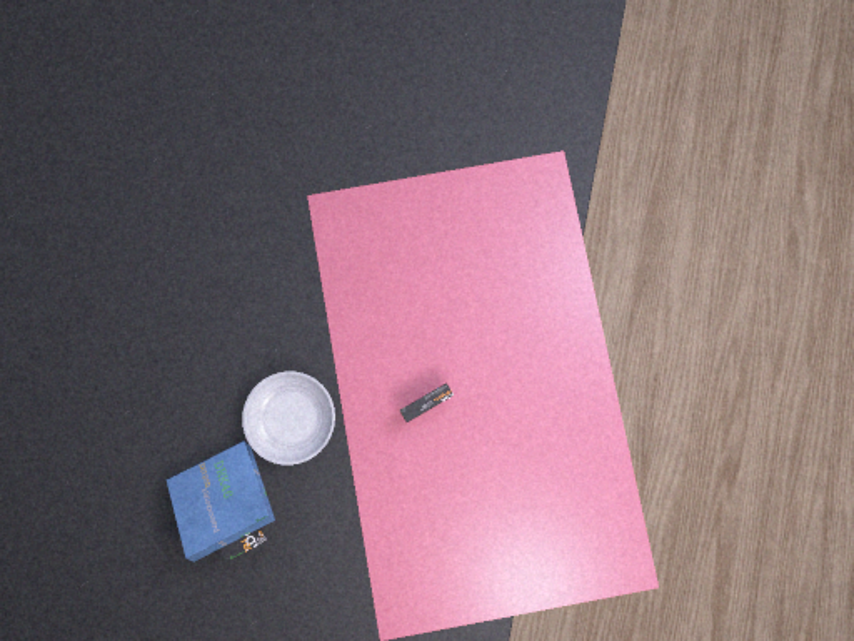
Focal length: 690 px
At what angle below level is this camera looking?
82 degrees
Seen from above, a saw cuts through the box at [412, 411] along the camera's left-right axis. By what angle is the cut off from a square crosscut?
59 degrees
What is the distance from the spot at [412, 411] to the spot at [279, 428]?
16.5 centimetres
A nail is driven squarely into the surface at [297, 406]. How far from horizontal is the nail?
90 degrees
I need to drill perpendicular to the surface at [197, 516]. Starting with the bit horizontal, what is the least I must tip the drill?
66 degrees
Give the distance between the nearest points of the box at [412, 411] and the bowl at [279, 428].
7.6 centimetres
